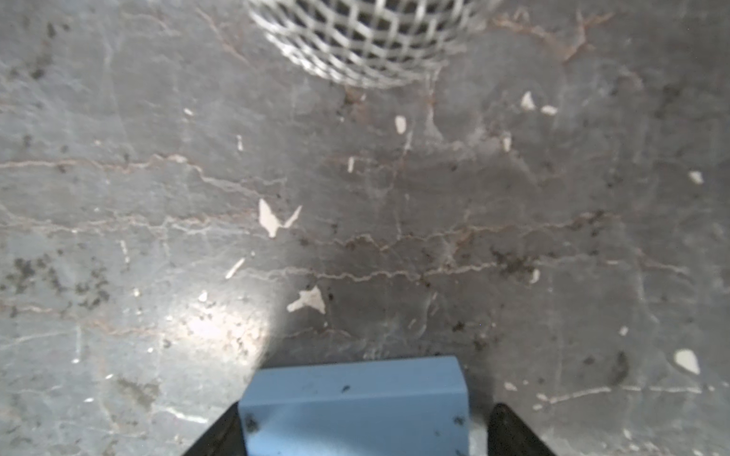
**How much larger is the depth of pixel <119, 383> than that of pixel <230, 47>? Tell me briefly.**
By about 0.021 meters.

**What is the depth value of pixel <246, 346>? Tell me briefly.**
Depth: 0.096 meters.

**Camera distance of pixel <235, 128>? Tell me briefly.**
It's roughly 0.084 meters from the lens.

